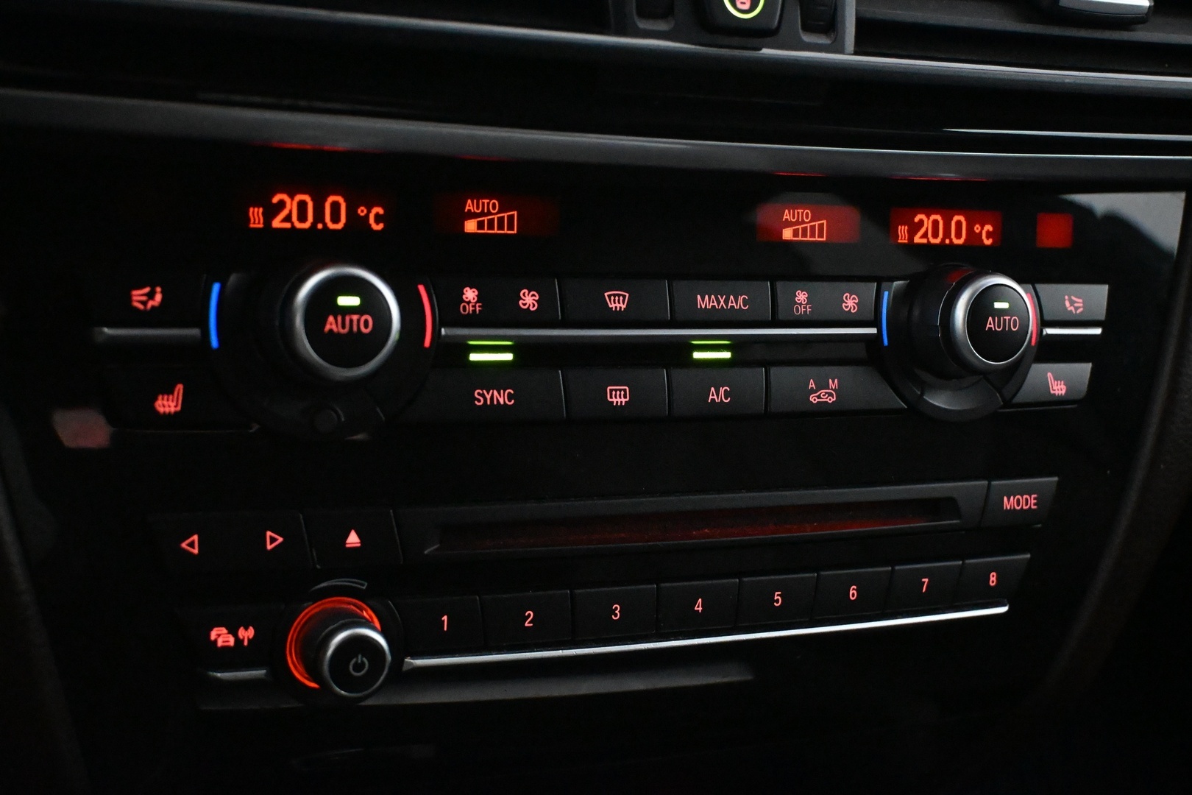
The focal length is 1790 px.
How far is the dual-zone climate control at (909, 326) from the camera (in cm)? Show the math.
Endpoints: (212, 353), (1038, 353)
Actual size ≈ 16.7 cm
Apparent size = 1038 − 212 = 826 px
Distance from the camera = focal length × actual size ÷ apparent size = 1790 × 16.7 ÷ 826 = 36.2 cm
